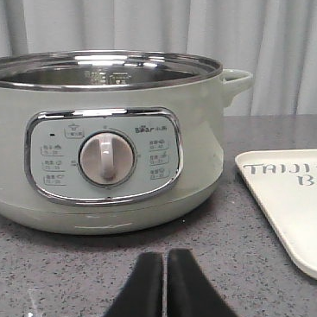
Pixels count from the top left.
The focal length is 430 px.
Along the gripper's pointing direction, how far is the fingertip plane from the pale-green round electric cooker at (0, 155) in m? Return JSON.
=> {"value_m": 0.221}
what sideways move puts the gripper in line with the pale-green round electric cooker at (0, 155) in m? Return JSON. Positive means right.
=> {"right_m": -0.124}
